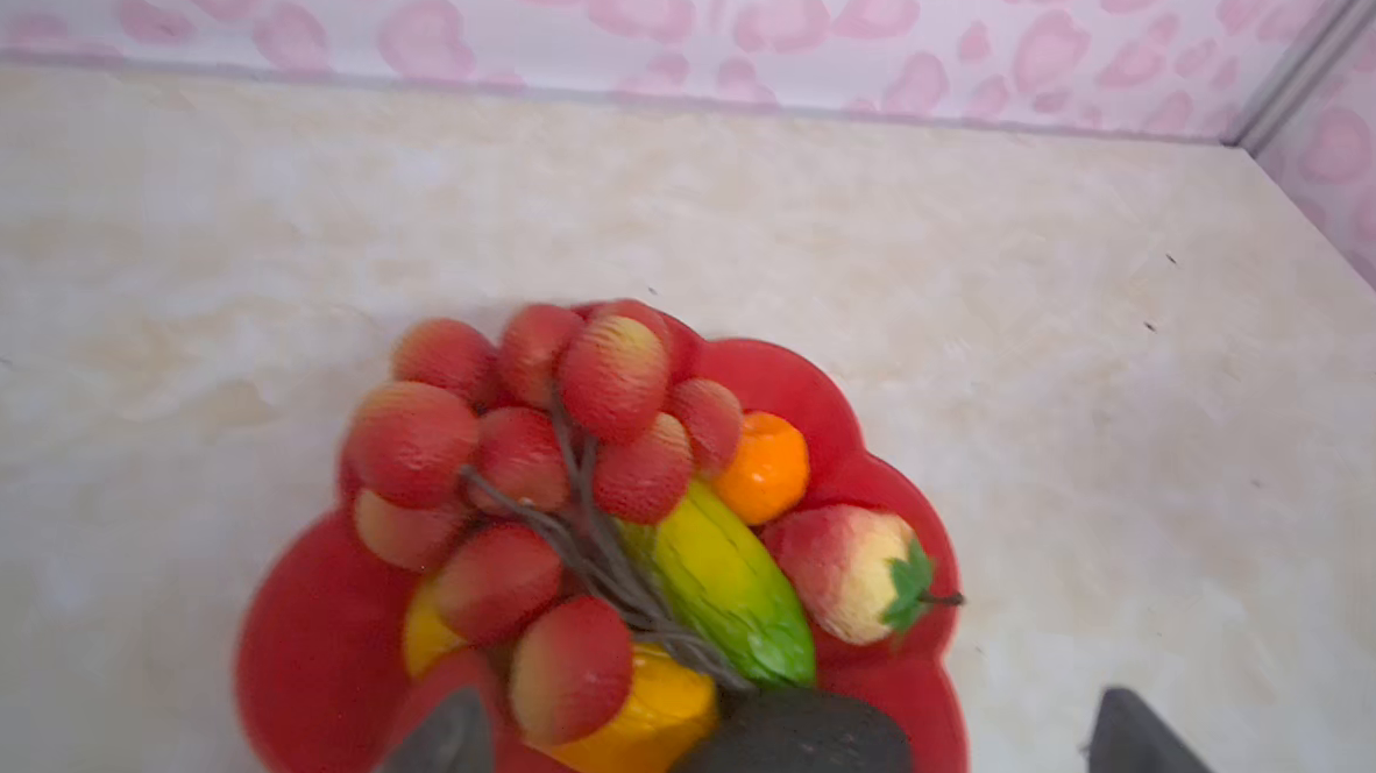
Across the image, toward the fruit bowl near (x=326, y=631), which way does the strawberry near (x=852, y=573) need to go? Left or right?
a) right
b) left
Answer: b) left
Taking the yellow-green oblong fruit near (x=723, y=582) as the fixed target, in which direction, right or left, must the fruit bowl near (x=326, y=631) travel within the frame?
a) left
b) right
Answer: b) right
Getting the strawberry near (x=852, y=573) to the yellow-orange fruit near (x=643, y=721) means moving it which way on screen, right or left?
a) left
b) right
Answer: a) left
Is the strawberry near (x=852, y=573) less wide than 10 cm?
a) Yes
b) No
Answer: a) Yes
